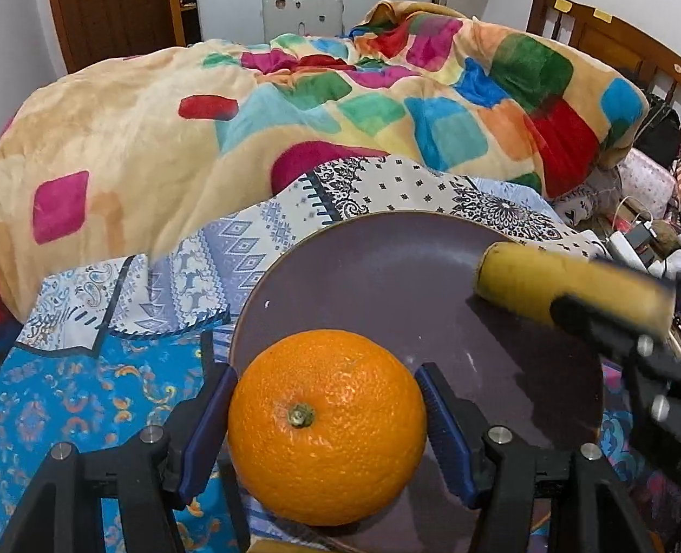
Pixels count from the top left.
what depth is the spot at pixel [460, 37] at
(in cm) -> 52.1
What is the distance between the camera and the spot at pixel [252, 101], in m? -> 0.351
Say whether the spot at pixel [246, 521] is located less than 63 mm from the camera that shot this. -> no
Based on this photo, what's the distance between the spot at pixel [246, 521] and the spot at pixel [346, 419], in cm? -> 8.9
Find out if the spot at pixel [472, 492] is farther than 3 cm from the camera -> yes
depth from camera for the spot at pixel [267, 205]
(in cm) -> 29.1
